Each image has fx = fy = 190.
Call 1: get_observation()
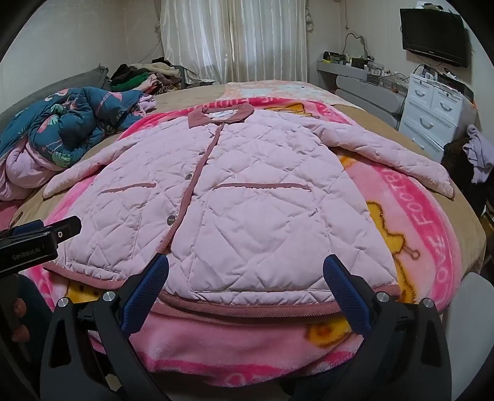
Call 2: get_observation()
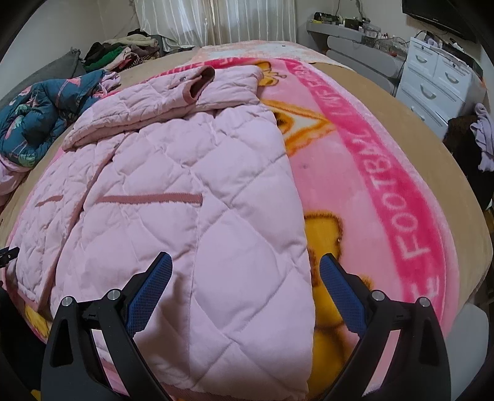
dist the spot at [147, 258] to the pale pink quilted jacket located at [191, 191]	8 cm
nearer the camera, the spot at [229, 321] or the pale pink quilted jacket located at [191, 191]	the spot at [229, 321]
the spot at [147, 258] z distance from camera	13 cm
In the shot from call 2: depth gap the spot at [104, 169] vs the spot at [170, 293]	11 cm
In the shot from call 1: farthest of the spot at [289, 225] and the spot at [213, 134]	the spot at [213, 134]
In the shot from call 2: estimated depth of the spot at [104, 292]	11 cm
